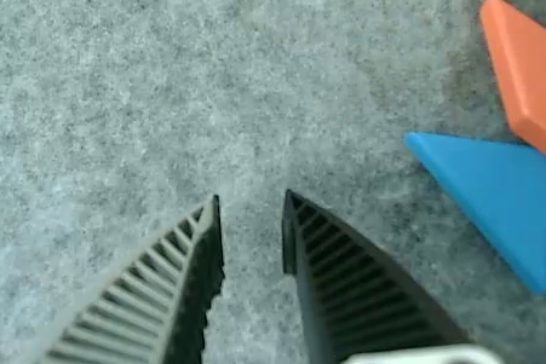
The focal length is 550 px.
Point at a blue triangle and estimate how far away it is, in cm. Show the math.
Pixel: (492, 204)
Opposite edges: (471, 218), (544, 156)
Span in pixels = sqrt((544 - 471)**2 + (218 - 156)**2) = 96 px
Physical span ~ 2.1 cm
Distance from the camera = focal length * physical span / span in pixels = 550 * 2.1 / 96 = 12.0 cm
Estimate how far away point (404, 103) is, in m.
0.13
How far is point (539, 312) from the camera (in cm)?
12.2
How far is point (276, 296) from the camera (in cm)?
12.9
